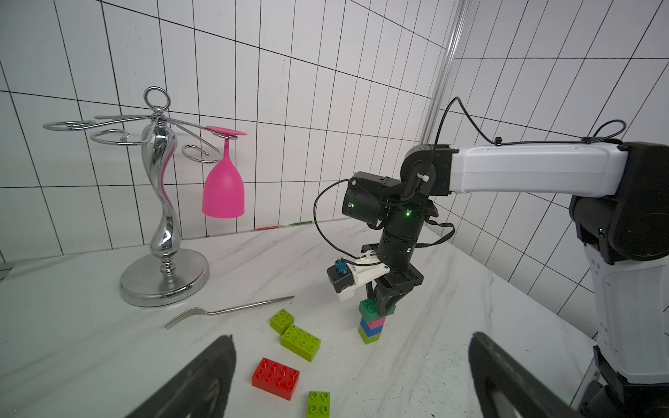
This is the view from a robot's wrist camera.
Which way, and how far, should the hand shift sideways to be centered on the metal fork? Roughly is fine. 27 cm left
What's the depth to the metal fork? Roughly is fine. 43 cm
